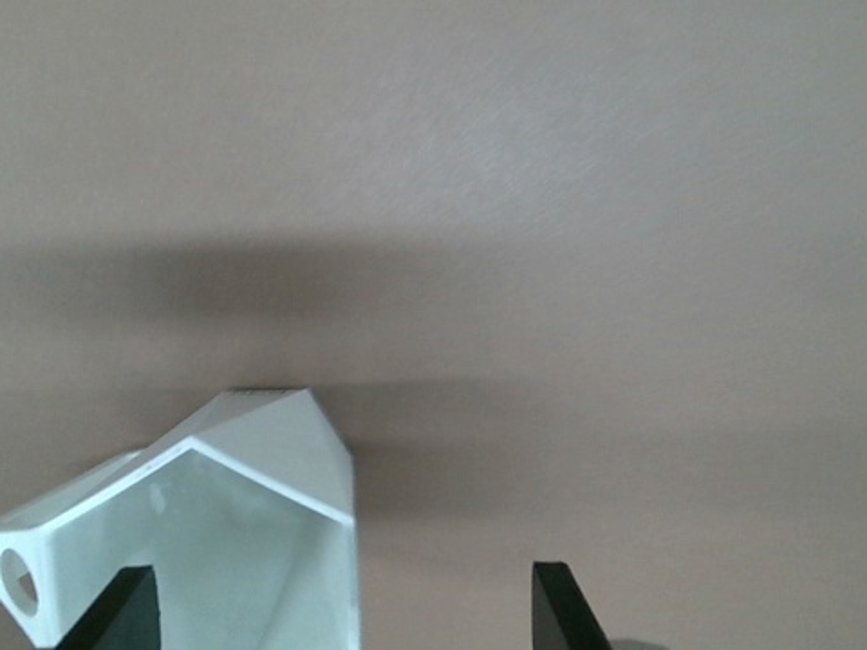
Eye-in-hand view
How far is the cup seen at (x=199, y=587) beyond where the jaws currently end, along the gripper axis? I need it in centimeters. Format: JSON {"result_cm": 6.1}
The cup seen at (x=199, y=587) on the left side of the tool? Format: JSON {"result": true}
